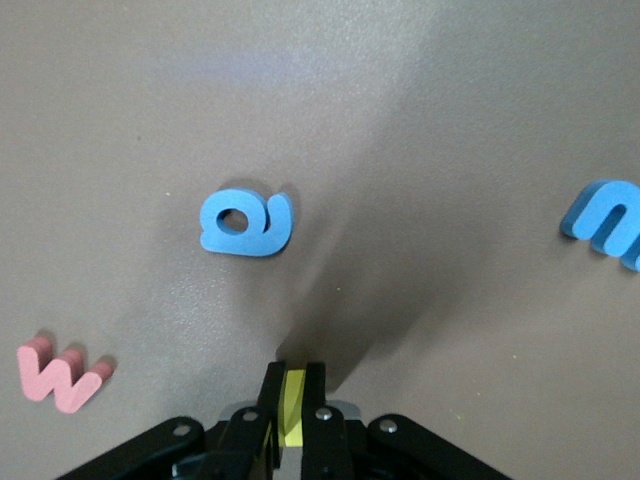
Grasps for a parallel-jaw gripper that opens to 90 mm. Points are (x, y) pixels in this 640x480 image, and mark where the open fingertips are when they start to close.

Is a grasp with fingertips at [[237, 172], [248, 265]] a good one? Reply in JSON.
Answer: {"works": true}

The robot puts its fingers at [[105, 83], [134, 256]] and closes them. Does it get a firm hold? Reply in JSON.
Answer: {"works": false, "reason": "misses"}

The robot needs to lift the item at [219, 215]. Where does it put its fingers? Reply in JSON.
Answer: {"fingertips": [[248, 157], [248, 276]]}

